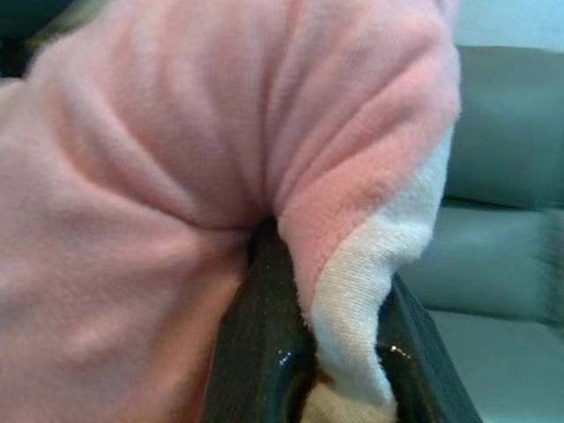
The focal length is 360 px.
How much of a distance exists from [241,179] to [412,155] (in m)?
0.036

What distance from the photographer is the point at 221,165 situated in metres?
0.077

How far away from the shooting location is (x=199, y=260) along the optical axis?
0.077 metres

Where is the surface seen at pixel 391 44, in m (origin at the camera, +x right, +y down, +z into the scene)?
(0.020, -0.031, 0.067)

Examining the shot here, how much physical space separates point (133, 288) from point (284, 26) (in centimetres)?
5.9

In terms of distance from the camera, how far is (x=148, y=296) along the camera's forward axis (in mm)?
72

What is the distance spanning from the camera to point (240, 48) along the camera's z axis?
72 mm

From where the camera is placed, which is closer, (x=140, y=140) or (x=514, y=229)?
(x=140, y=140)

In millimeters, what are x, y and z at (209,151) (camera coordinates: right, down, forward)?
(-15, -12, 75)

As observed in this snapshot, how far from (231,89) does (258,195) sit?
0.076 feet

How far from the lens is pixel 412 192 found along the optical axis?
0.062 m

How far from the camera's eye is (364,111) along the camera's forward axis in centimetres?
6.6

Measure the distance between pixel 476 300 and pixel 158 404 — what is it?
0.939m

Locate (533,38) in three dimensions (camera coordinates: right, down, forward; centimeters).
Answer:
(61.9, -42.6, 89.5)

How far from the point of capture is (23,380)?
67 millimetres

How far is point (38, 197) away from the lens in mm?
68

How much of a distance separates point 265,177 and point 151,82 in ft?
0.100

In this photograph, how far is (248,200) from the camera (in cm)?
8.1

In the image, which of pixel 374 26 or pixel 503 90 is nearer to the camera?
pixel 374 26

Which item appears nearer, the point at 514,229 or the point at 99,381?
the point at 99,381
